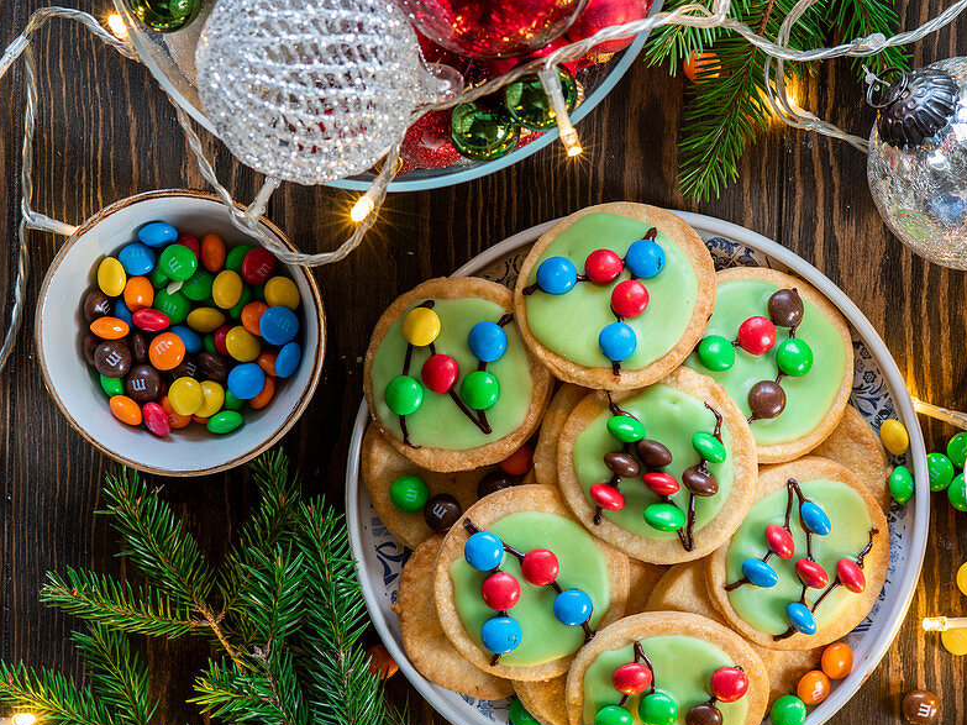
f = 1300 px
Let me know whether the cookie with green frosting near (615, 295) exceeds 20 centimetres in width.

No

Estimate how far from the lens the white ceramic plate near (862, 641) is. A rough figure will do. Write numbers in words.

Forty-seven centimetres

